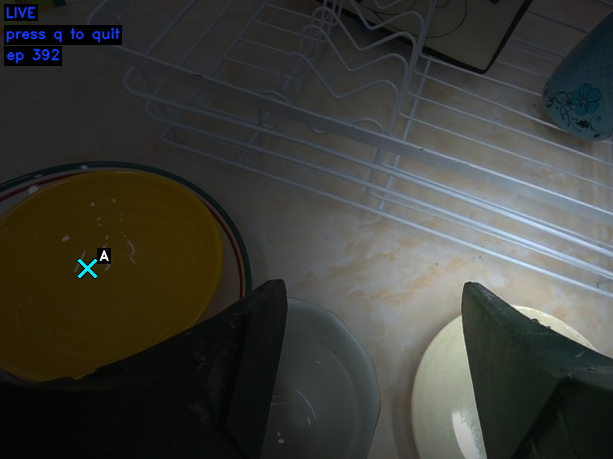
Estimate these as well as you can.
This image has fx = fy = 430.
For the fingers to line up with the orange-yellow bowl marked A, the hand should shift 165mm to the left.
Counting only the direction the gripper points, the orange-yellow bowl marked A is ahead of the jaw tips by 64mm.
